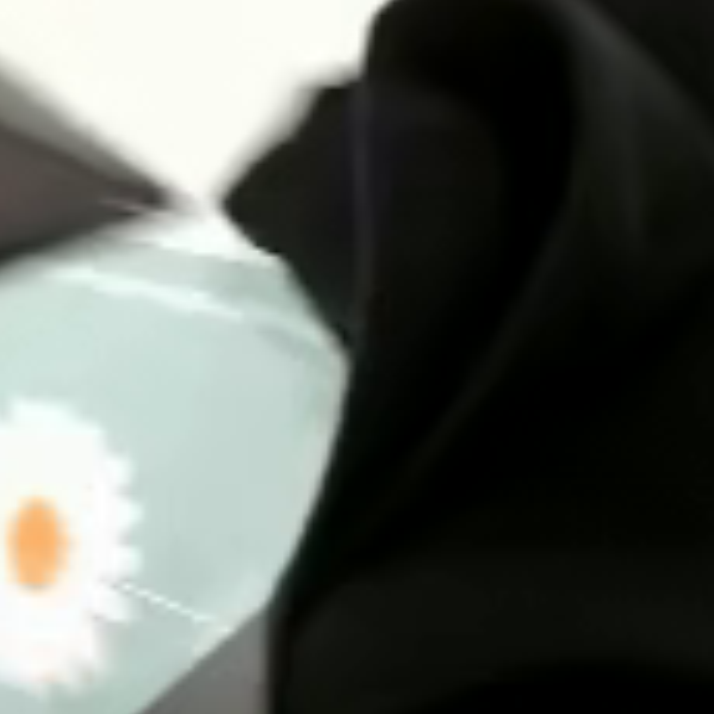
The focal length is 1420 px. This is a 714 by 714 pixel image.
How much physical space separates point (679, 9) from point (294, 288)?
6.77 inches

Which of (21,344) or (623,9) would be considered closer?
(623,9)

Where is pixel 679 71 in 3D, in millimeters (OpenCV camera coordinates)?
(97, -86, 433)

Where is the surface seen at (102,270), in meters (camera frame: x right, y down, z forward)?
(-0.106, -0.036, 0.590)

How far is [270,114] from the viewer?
0.543 m

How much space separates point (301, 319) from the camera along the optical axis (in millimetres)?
526

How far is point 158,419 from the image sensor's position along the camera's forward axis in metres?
0.564

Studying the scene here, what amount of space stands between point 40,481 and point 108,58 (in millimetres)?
182

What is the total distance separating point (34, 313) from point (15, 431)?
52 millimetres

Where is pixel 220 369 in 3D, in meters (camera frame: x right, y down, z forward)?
(-0.053, 0.005, 0.546)

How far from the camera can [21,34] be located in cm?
63.0

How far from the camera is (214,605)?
539 mm

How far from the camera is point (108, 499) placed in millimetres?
577

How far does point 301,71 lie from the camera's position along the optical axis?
0.537m

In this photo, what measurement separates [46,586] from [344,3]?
0.884 ft

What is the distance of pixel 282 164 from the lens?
0.531 metres

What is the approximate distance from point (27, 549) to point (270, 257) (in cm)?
17.4

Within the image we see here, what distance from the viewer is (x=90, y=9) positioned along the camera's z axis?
60.6 centimetres

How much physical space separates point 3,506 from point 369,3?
0.881 feet
